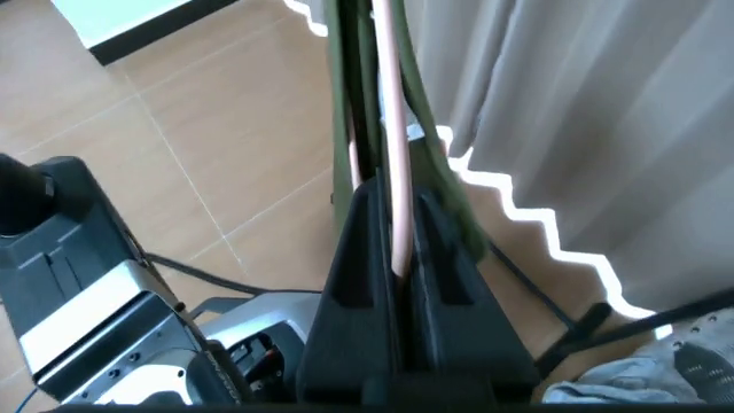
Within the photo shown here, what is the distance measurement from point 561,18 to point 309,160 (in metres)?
0.805

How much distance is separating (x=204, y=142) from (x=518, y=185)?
1.042m

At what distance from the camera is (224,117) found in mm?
1340

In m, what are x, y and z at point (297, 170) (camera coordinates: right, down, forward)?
(-0.221, -0.117, 1.218)

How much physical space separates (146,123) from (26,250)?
107.4 centimetres

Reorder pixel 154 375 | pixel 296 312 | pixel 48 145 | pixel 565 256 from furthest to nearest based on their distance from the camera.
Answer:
pixel 48 145 → pixel 565 256 → pixel 296 312 → pixel 154 375

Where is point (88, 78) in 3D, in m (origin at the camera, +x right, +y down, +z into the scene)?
(-1.108, -0.511, 1.472)

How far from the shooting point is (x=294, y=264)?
1.083 m

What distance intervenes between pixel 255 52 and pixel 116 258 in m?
1.239

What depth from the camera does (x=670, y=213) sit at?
0.749m

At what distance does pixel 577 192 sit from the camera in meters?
0.929

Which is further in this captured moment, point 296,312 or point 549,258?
point 549,258

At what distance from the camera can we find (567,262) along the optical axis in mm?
1016

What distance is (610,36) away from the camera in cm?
62.2

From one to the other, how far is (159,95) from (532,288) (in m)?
1.449

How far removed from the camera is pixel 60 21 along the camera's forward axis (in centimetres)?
163.0

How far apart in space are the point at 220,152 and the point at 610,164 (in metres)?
1.137

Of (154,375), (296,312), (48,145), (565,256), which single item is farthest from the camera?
(48,145)

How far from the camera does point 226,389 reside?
0.381 metres

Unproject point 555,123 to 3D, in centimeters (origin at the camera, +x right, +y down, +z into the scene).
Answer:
(42.6, -18.6, 83.2)

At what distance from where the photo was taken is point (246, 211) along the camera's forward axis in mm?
1169

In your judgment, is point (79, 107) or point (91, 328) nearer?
point (91, 328)

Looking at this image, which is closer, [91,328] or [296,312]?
[91,328]
